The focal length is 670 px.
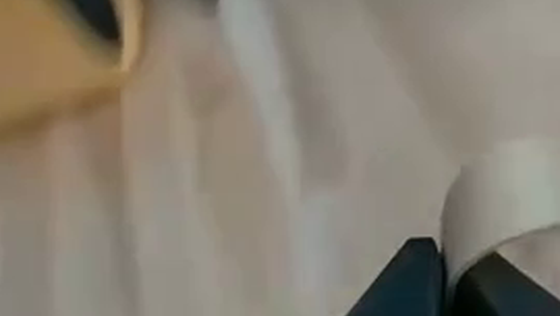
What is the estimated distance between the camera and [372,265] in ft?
1.079

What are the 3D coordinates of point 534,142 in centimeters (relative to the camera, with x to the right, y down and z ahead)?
(13.5, -0.8, 34.2)

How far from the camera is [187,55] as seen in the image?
49.1 centimetres

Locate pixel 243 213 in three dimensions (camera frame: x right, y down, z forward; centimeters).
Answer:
(-1.8, 3.0, 37.9)

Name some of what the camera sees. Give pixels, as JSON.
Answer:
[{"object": "tan rubber band", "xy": [529, 194]}]

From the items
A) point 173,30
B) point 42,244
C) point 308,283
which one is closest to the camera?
point 308,283

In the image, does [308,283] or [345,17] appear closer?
[308,283]

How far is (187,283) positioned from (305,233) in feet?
0.216

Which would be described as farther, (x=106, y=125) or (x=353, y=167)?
(x=106, y=125)

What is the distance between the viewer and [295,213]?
36.7 centimetres

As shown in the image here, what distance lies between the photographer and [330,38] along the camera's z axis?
0.452 meters

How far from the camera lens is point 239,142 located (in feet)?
1.365

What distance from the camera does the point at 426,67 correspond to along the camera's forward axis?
405 millimetres

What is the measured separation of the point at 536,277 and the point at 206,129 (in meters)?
0.224

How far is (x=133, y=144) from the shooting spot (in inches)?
17.55

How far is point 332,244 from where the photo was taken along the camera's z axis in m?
0.345

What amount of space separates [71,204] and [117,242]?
0.163 ft

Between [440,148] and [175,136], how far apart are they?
0.171m
